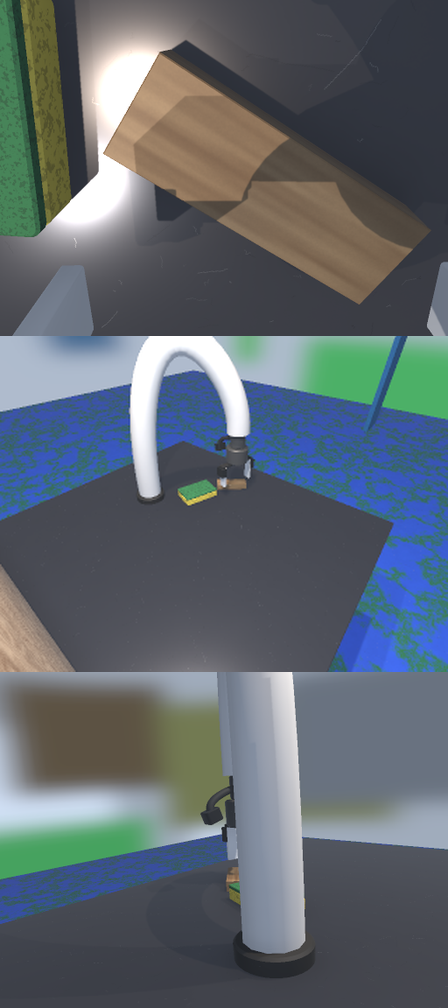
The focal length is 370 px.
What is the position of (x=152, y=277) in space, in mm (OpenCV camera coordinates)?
(-29, 44, 148)

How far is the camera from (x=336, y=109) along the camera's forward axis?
0.124 m

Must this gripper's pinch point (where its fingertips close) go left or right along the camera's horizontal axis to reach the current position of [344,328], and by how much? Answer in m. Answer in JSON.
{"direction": "right", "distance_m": 0.040}

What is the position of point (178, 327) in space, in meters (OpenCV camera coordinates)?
(-0.019, 0.068, 0.157)

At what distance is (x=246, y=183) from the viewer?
0.112 metres

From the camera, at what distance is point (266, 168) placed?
0.363ft

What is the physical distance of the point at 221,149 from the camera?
109mm

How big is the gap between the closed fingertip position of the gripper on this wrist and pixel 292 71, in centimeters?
7.1

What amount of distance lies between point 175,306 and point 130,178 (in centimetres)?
5.9

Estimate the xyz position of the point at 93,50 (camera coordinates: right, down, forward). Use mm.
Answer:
(-42, -38, 119)

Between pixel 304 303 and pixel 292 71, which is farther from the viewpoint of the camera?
pixel 304 303

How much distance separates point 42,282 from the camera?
0.494ft

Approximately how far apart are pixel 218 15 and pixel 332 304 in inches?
4.68

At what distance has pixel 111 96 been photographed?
0.407 feet

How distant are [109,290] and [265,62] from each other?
10.9 centimetres

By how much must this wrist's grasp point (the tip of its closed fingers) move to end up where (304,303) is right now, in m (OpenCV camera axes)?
(0.022, 0.019, 0.045)

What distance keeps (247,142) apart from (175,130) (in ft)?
0.070

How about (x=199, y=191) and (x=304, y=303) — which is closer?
(x=199, y=191)

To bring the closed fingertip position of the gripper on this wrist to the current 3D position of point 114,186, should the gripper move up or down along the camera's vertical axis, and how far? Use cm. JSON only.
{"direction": "up", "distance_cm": 3.0}

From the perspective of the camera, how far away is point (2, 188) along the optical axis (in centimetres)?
10.8

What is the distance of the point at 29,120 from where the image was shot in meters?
0.103

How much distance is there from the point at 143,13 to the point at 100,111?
0.036 meters

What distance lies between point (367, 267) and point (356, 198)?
26 millimetres

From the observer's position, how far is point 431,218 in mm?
136
